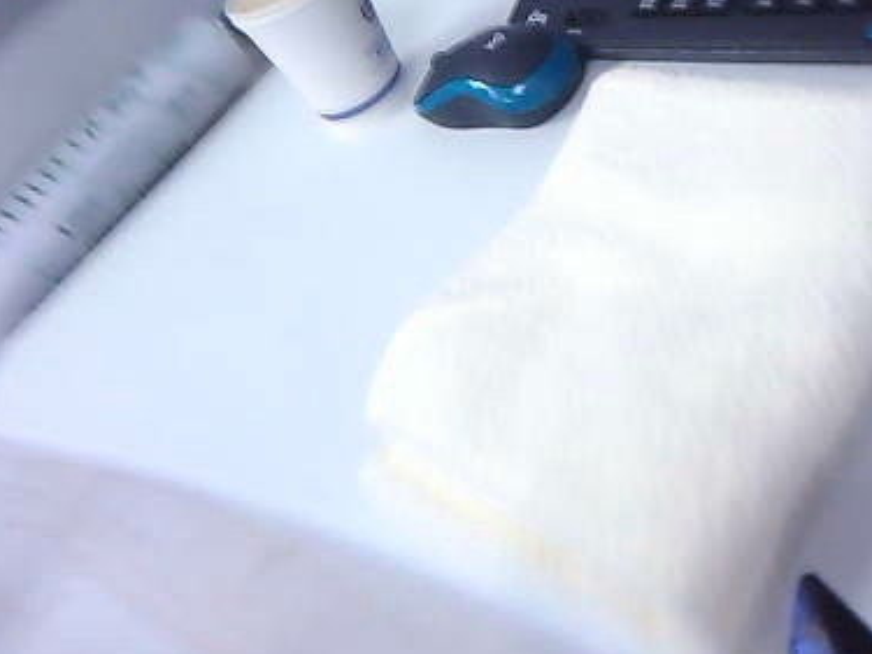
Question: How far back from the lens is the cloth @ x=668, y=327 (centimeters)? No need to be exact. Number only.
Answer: 34

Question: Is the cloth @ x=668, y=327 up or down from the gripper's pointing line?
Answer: down

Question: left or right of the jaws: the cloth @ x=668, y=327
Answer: right

